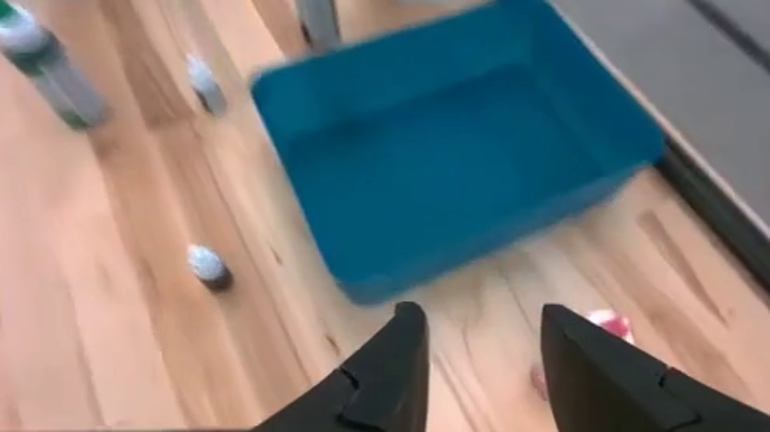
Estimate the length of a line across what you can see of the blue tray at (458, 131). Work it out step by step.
Actual size ≈ 25.9 cm
Edge pixels: (299, 197), (597, 63)
Size in the image = sqrt((597 - 299)^2 + (197 - 63)^2) = 327 px
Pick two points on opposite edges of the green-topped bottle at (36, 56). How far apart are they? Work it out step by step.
Actual size ≈ 3.4 cm
Edge pixels: (21, 71), (57, 39)
Size in the image = sqrt((57 - 21)^2 + (71 - 39)^2) = 48 px
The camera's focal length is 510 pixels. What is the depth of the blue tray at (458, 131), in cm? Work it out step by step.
Depth = focal length * actual size / size in the image = 510 * 25.9 / 327 = 40.4 cm
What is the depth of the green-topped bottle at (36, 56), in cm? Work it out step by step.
Depth = focal length * actual size / size in the image = 510 * 3.4 / 48 = 36.1 cm
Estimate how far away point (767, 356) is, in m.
0.362
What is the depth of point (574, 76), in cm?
42.0
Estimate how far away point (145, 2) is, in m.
0.489
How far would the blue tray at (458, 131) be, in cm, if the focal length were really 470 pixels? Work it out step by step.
Depth = focal length * actual size / size in the image = 470 * 25.9 / 327 = 37.2 cm
